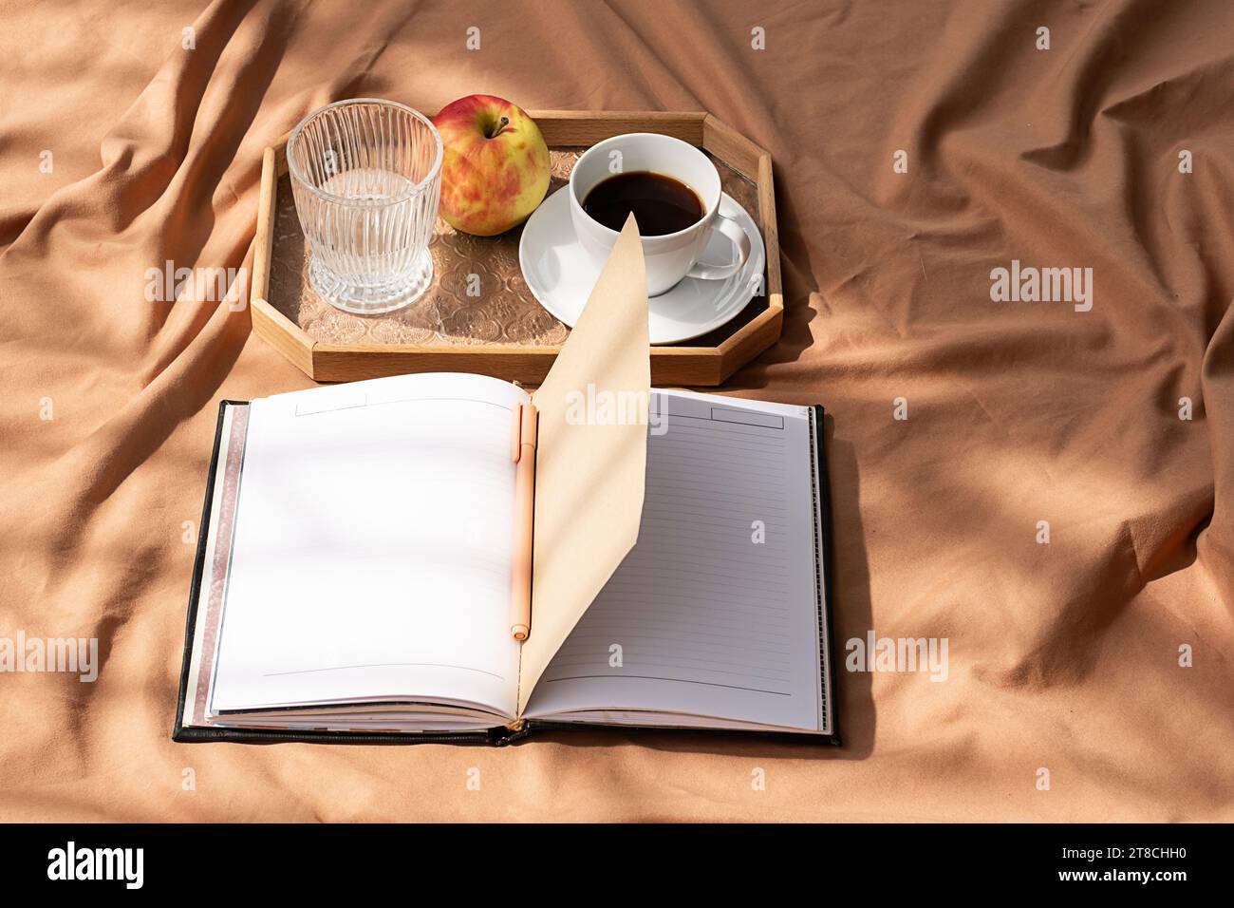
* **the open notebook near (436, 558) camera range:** 0.85m
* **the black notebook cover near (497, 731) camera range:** 0.84m
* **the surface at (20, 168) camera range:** 1.06m
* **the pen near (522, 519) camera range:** 0.86m
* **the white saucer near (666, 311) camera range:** 0.98m
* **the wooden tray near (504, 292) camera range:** 0.99m
